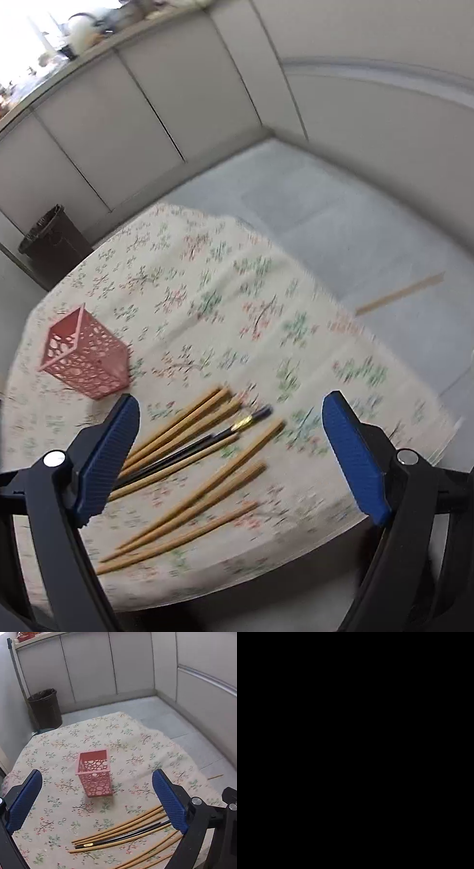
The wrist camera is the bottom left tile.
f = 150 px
[request] gripper aperture needed for the upright pink holder at pixel (94, 772)? Report lengths in cm.
[reply] approximately 7.3 centimetres
[request] What is the depth value of the floral tablecloth at pixel (122, 737)? Report lengths in cm.
[reply] approximately 55.2 centimetres
[request] Can you measure the floral tablecloth at pixel (122, 737) to the upright pink holder at pixel (94, 772)? Report lengths in cm.
[reply] approximately 26.2 centimetres
